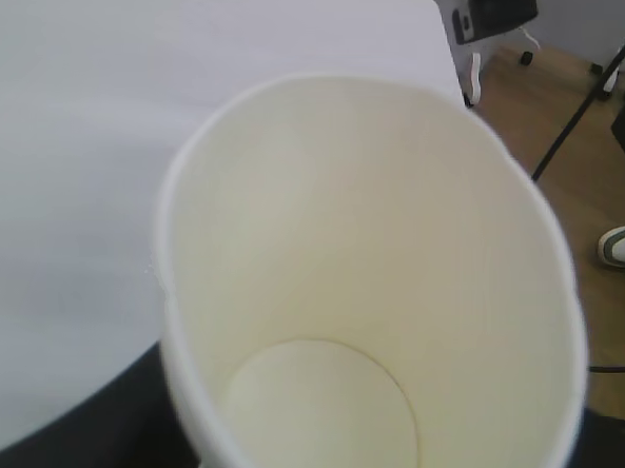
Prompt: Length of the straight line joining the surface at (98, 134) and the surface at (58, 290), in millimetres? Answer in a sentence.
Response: That's roughly 101 mm.

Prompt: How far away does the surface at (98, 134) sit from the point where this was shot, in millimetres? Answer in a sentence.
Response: I'd say 274 mm.

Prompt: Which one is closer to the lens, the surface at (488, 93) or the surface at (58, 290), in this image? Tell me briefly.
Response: Should be the surface at (58, 290).

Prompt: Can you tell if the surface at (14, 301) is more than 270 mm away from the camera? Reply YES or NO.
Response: NO

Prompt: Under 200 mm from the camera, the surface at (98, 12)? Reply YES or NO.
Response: NO

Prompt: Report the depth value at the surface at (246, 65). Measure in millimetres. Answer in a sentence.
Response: I'd estimate 344 mm.

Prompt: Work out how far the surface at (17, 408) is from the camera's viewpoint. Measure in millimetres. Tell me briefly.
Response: Looks like 174 mm.

